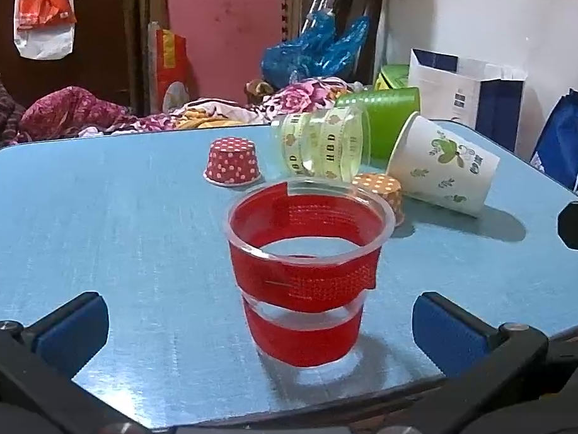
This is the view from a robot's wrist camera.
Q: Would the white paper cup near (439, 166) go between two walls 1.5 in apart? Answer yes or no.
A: No
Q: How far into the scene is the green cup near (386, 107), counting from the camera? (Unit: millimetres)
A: 448 mm
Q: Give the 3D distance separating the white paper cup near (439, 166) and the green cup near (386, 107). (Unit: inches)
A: 4.8 in
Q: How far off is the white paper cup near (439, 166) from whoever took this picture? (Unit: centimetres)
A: 34.5 cm
